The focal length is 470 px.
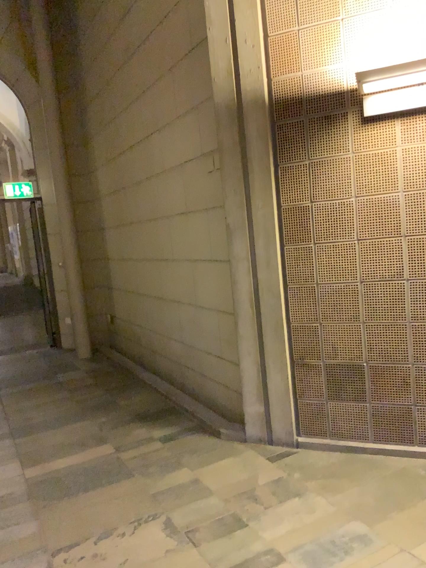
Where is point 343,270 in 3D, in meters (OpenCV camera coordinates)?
(0.80, -0.04, 2.88)

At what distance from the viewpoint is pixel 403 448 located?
9.39 ft

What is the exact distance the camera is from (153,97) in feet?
14.2

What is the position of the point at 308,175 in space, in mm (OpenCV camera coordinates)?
(587, -624, 2885)

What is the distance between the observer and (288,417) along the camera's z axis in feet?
10.2

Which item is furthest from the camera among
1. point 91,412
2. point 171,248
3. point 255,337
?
point 171,248

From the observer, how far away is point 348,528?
2.23 meters

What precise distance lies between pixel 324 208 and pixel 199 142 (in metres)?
1.25

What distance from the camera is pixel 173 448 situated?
325 cm

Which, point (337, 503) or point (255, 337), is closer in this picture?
point (337, 503)

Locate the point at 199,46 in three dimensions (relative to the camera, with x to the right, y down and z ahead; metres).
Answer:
(-0.09, -1.68, 3.45)

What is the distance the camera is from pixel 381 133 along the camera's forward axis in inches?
106

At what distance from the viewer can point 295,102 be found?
2.85m

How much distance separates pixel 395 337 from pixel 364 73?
149cm

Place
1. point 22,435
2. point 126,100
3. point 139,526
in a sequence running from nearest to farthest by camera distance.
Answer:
point 139,526, point 22,435, point 126,100

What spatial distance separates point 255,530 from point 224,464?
2.33ft

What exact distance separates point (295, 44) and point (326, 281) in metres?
1.43

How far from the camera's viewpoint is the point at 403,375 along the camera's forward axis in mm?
2822

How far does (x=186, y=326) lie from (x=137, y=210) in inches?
56.8

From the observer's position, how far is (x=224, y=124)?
3.01 metres

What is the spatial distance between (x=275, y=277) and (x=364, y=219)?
640 millimetres

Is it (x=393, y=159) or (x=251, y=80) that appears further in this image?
(x=251, y=80)
